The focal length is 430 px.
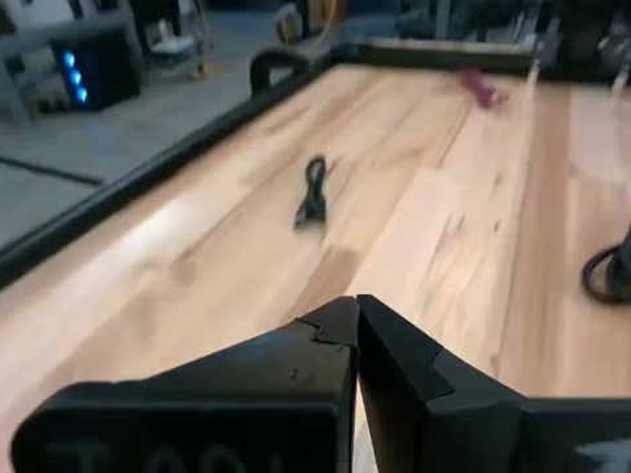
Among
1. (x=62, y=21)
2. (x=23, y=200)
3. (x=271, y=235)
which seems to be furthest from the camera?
(x=62, y=21)

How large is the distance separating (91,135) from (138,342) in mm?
2879

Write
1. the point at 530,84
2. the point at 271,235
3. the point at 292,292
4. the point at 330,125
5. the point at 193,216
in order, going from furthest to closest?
the point at 530,84, the point at 330,125, the point at 193,216, the point at 271,235, the point at 292,292

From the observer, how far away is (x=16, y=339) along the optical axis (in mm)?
271

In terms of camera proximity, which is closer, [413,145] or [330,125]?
[413,145]

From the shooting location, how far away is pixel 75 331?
27.4 centimetres

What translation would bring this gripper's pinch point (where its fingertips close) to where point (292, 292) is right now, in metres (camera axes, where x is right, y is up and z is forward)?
(-0.026, -0.019, 0.186)

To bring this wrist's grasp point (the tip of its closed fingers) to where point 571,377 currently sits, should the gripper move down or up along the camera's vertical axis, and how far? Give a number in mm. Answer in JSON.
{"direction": "down", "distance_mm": 58}

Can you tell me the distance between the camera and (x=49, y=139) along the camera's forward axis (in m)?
2.71

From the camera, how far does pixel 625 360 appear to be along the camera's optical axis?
239 mm

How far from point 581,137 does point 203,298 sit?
438 mm

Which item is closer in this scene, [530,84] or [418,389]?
[418,389]

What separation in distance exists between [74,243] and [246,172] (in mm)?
171

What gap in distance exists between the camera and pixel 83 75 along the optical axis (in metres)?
2.97

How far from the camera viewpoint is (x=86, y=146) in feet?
8.54

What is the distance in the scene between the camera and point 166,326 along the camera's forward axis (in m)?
0.28

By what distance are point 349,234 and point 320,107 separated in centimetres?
29.2

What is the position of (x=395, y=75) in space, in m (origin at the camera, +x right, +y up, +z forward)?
(0.126, 0.257, 0.680)

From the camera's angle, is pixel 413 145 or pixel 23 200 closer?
pixel 413 145

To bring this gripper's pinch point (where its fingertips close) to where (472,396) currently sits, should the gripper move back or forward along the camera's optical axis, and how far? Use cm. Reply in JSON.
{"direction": "back", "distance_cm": 5.2}

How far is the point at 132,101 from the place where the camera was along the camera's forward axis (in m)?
3.24

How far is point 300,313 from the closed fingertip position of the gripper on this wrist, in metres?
0.17

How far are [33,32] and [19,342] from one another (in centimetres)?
341.4

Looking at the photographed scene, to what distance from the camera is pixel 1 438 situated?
0.716 ft

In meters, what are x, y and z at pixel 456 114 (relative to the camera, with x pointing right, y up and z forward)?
(0.177, 0.152, 0.534)

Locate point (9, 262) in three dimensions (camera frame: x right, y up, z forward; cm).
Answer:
(-23.0, -1.9, 31.5)

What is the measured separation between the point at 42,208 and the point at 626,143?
2262 millimetres
